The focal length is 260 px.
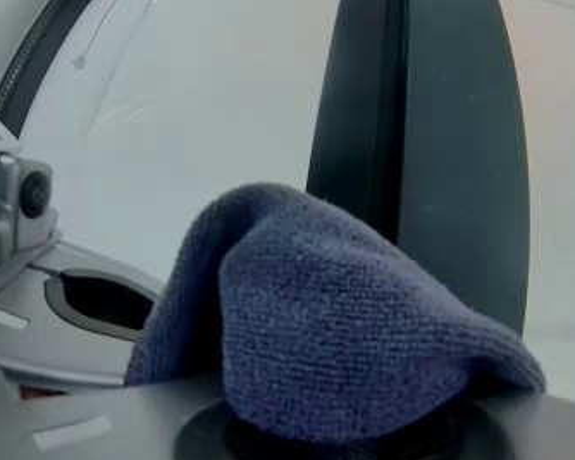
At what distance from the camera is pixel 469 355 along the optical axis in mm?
55

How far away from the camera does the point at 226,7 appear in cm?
31.4

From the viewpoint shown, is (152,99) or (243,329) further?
(152,99)

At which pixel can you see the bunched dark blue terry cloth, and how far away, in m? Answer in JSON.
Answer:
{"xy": [324, 319], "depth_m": 0.061}

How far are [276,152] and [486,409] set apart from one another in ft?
0.788

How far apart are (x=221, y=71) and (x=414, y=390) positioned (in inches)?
13.64

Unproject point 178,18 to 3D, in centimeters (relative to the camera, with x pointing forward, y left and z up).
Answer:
(34.8, 19.1, 32.9)

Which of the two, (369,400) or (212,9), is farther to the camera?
(212,9)

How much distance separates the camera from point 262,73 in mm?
267

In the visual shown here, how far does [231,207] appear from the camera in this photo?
86 millimetres

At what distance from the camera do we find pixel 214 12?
1.049ft

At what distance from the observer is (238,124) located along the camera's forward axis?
266 millimetres

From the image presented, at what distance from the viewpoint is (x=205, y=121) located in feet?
0.927

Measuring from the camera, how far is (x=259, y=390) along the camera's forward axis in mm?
61

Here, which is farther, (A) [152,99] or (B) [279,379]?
(A) [152,99]

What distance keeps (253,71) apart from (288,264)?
0.917 ft

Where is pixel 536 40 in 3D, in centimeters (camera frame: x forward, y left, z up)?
(16.7, -26.5, 22.2)
